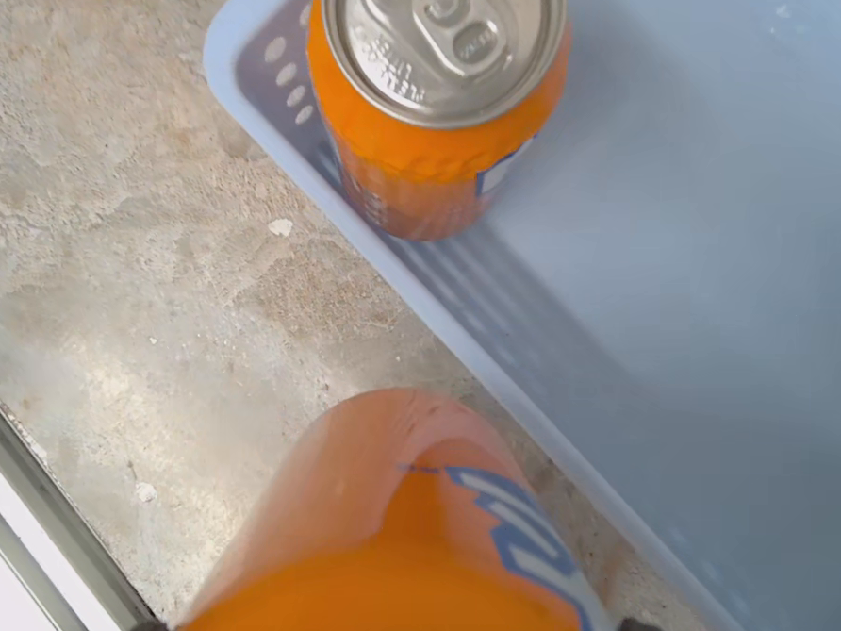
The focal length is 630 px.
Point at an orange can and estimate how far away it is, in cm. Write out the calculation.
Location: (440, 9)
Opposite edges: (308, 57), (568, 57)
Apparent size = 568 - 308 = 260 px
Physical size ≈ 6.0 cm
Depth = focal length · physical size / apparent size = 630 · 6.0 / 260 = 14.5 cm
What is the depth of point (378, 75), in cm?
14.3
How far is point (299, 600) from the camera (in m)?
0.07
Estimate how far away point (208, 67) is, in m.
0.18
